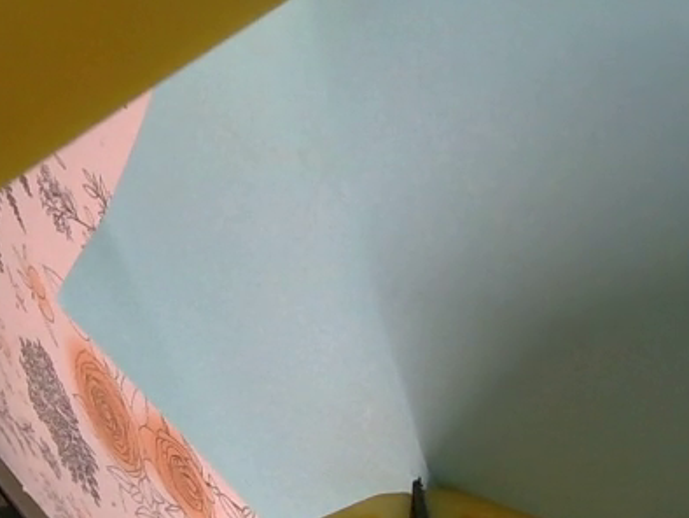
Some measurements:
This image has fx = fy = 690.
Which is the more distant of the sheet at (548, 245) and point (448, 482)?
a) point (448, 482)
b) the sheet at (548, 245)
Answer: a)
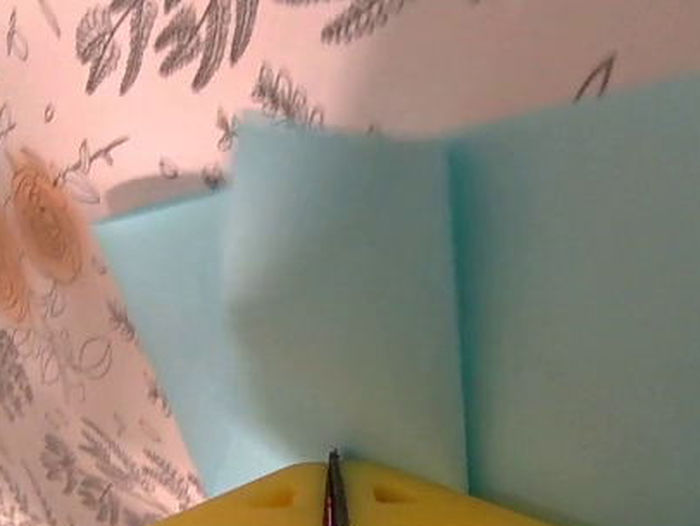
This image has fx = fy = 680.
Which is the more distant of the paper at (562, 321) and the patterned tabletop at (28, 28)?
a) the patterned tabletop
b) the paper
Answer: a)
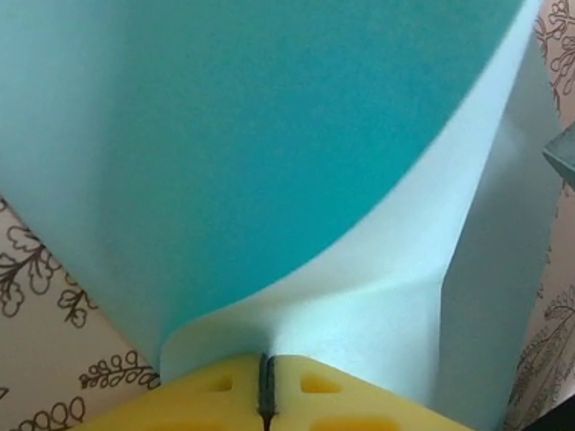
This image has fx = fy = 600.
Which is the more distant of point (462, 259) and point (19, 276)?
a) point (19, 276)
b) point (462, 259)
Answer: b)
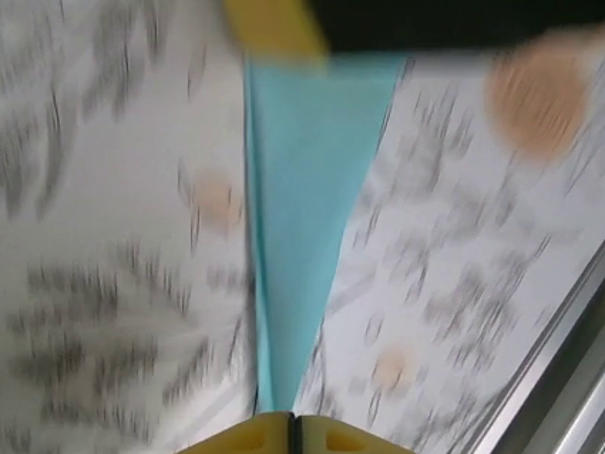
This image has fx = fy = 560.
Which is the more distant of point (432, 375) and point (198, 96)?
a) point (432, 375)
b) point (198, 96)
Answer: a)
